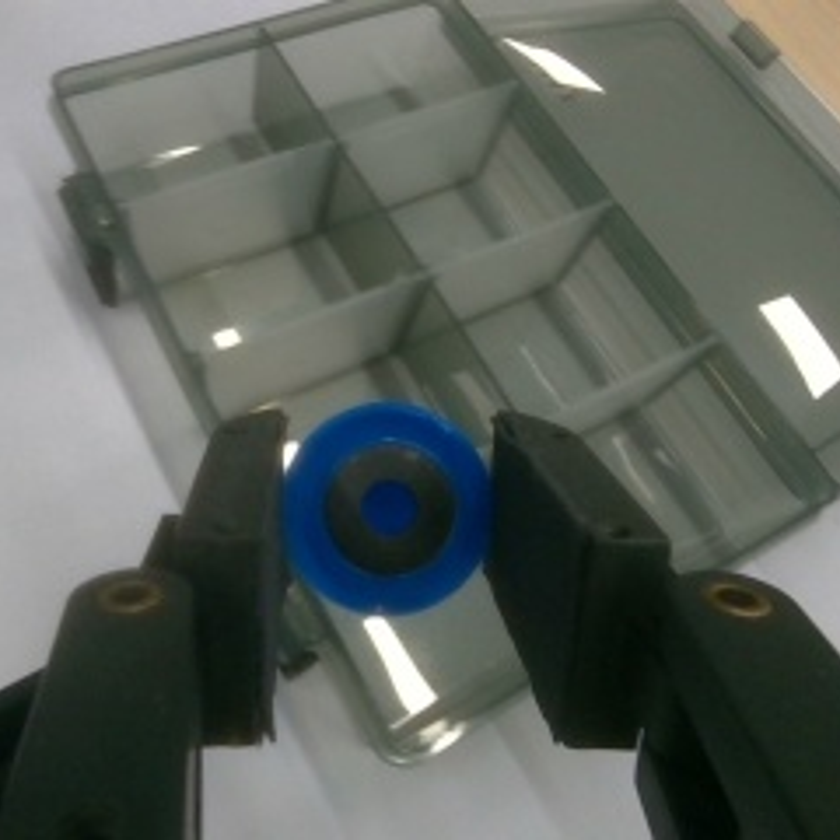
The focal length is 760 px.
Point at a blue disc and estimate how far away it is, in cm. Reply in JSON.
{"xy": [383, 509], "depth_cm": 9.4}
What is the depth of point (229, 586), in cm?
6.3
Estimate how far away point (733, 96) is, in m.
0.29
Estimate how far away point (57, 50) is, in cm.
26.2
